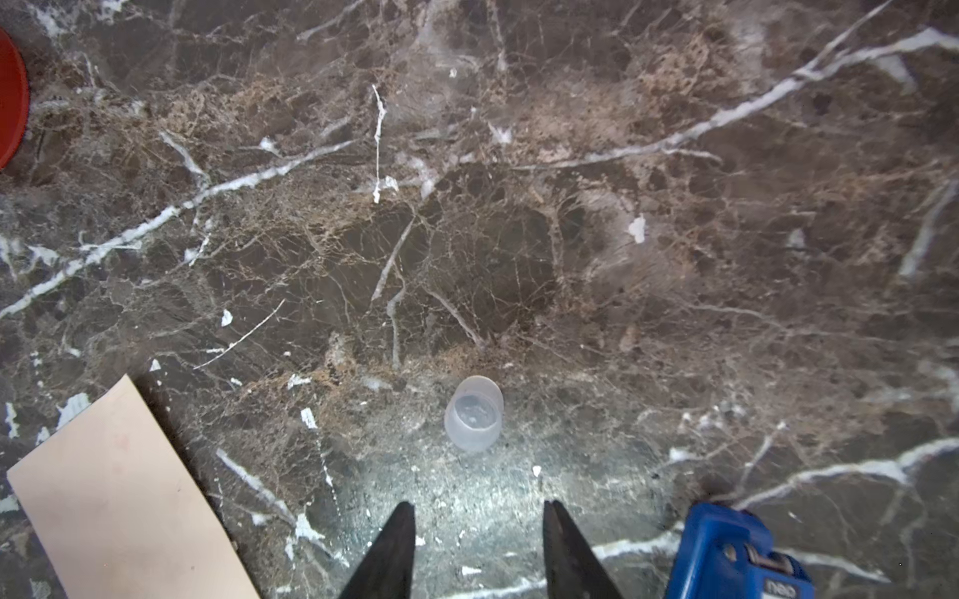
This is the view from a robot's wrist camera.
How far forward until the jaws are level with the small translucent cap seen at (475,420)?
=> 47 millimeters more.
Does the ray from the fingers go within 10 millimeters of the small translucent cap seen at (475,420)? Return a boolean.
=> false
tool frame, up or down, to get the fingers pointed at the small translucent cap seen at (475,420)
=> It's down.
